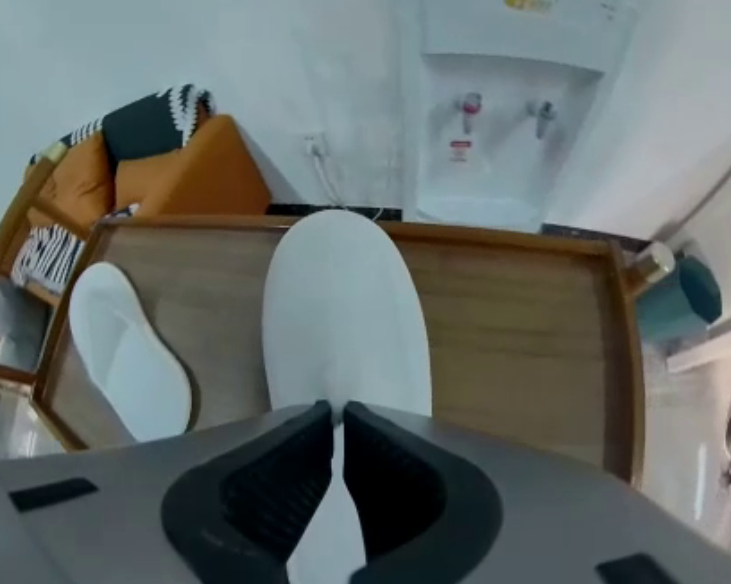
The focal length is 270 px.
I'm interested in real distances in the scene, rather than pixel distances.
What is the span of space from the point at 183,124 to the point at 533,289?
35.51 inches

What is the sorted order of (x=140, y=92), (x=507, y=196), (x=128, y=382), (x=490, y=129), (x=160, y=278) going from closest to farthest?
(x=128, y=382)
(x=160, y=278)
(x=490, y=129)
(x=507, y=196)
(x=140, y=92)

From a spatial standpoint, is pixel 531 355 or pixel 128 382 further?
pixel 128 382

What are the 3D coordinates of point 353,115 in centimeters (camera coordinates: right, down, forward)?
(-2.3, -46.3, 62.6)

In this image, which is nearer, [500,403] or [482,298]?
[500,403]

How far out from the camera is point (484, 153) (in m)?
0.40

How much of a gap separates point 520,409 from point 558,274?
4.22 inches

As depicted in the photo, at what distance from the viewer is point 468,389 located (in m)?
0.18

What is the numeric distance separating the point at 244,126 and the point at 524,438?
0.93m

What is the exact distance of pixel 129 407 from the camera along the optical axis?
0.632ft

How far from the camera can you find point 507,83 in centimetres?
28.6

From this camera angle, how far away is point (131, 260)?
263 mm

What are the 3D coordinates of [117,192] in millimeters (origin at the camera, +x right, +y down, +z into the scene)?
(-888, -349, 701)

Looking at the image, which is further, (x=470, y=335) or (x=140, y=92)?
(x=140, y=92)

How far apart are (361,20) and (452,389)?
66.4 cm

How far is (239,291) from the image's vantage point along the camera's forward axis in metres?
0.23

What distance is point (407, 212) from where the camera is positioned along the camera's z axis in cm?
52.7

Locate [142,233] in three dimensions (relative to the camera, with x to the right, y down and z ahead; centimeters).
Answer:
(-28.6, -7.2, 27.5)

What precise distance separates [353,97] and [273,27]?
25.6 centimetres

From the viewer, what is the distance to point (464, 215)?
1.615 ft

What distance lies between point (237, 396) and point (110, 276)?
0.24 metres

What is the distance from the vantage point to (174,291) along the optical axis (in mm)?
238

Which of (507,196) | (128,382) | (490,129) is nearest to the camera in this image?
(128,382)
